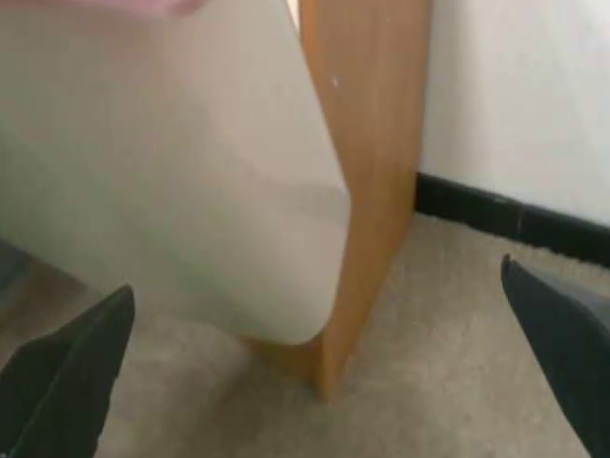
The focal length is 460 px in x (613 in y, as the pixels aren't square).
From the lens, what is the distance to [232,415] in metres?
0.560

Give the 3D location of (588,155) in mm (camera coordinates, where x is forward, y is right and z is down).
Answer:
(656, 401, -77)

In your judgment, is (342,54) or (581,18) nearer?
(342,54)

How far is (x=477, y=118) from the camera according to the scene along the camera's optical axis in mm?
711

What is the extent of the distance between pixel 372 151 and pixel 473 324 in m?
0.238

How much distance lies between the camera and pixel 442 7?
0.656 m

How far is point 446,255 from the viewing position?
700 mm

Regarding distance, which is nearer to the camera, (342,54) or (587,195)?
(342,54)

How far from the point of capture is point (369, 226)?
576 mm

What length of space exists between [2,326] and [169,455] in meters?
0.315

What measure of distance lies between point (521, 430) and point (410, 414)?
0.125 meters

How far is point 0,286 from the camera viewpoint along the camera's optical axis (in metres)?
0.656

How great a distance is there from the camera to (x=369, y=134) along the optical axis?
513 mm

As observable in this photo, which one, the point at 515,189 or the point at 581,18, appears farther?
the point at 515,189

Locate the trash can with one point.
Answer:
[115,184]

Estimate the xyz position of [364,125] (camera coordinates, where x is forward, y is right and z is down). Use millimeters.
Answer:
(493, 63, -83)

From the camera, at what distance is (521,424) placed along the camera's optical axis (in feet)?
1.737

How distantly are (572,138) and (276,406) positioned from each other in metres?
0.500
